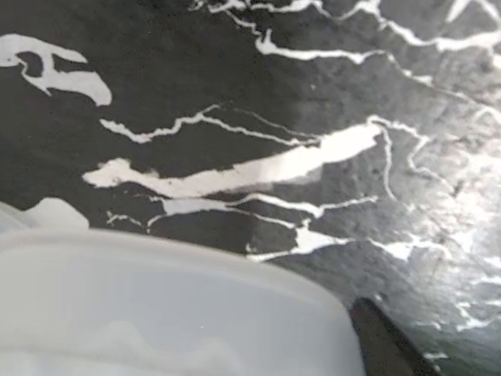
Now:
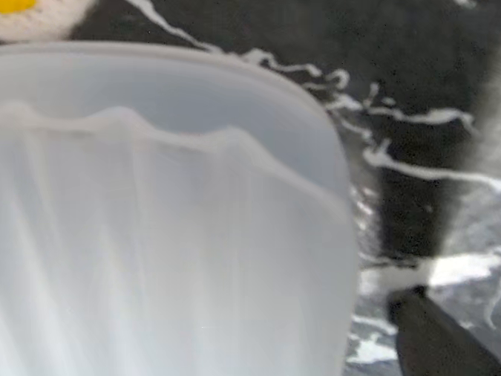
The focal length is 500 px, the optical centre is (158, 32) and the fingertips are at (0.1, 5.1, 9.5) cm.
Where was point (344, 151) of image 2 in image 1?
[243, 48]
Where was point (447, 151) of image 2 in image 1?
[312, 34]
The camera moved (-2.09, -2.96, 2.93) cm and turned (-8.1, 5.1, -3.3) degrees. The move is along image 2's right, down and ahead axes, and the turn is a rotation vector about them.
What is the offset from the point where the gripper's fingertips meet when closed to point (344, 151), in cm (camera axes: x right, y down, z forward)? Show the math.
In image 1: (243, 48)
Lens distortion: small
With the camera's turn undone = (243, 48) rotated by (8.1, -5.1, 3.3) degrees = (199, -19)
Shift in y = -19 - 151 = -170 px
Pixels from centre = -19 - 32 = -51 px
Depth = (focal length * move down - pixels from centre * move ahead) / shift = (500 * (-2.96) - (-51) * 2.93) / (-170) = (-1480 - (-149.43)) / (-170) = -1330.57 / (-170) = 7.8 cm
Right of the camera ≈ 2.9 cm
Down from the camera ≈ 1.7 cm
From the fingertips = (right, down, depth) - fingertips = (2.9, 1.7, 7.8) - (0.1, 5.1, 9.5) = (2.8, -3.4, -1.7) cm
Would the fingertips close on that exact spot? no
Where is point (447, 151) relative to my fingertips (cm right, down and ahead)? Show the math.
In image 1: (312, 34)
Lens distortion: small
With the camera's turn undone = (312, 34) rotated by (8.1, -5.1, 3.3) degrees = (267, -29)
Shift in x = 267 - 447 = -180 px
Pixels from centre = 267 - 158 = 109 px
Depth = (focal length * move right - pixels from centre * move ahead) / shift = (500 * (-2.09) - 109 * 2.93) / (-180) = (-1045 - 319.37) / (-180) = -1364.37 / (-180) = 7.6 cm
Right of the camera = (x - centre x) * depth / focal length = (447 - 158) * 7.6 / 500 = 4.4 cm
Down from the camera = (y - centre y) * depth / focal length = (151 - 32) * 7.6 / 500 = 1.8 cm
From the fingertips = (right, down, depth) - fingertips = (4.4, 1.8, 7.6) - (0.1, 5.1, 9.5) = (4.3, -3.3, -1.9) cm
Would the fingertips close on that exact spot? no
